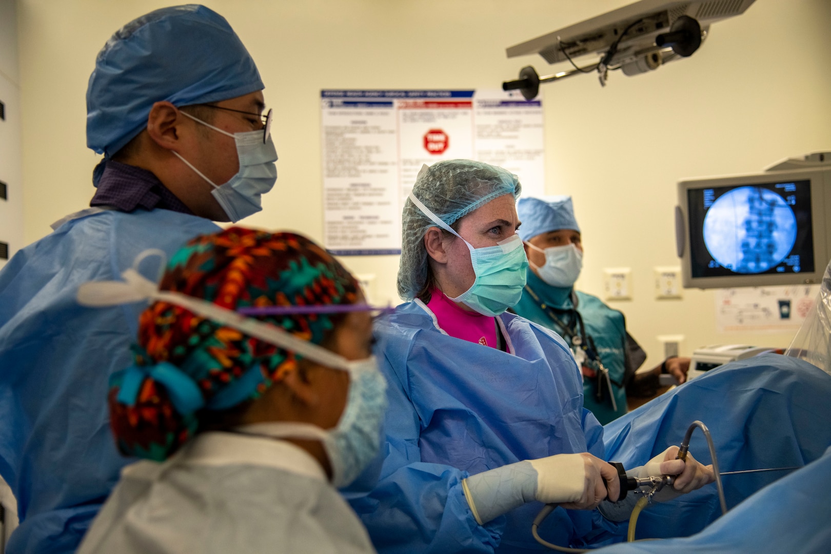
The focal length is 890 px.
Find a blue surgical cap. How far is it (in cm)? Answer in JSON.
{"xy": [163, 71], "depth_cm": 121.4}
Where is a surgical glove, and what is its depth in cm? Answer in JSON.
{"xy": [540, 484], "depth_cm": 121.0}
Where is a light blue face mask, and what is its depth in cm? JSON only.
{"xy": [334, 441], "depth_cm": 88.0}
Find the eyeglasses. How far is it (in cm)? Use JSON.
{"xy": [249, 113], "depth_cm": 129.0}
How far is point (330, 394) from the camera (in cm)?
89.1
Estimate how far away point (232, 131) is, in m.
1.267
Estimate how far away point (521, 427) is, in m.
1.371
